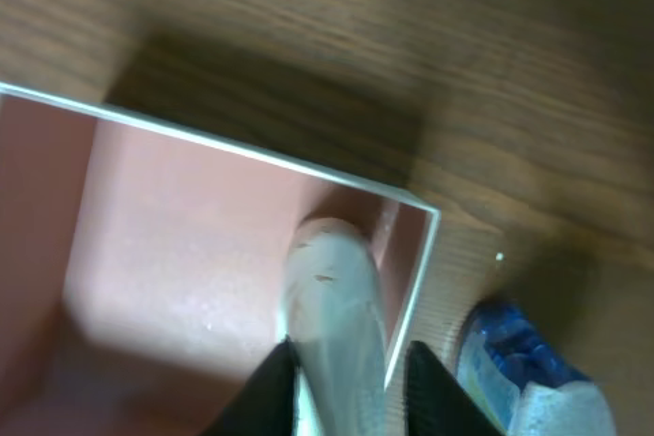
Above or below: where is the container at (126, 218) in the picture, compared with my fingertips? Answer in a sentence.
The container at (126, 218) appears above the fingertips in the picture.
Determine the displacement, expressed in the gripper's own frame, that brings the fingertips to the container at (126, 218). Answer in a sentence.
Move the gripper 0.138 metres to the left, 0.042 metres down and 0.170 metres forward.
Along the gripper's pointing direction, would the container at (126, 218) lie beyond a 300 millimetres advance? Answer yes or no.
no
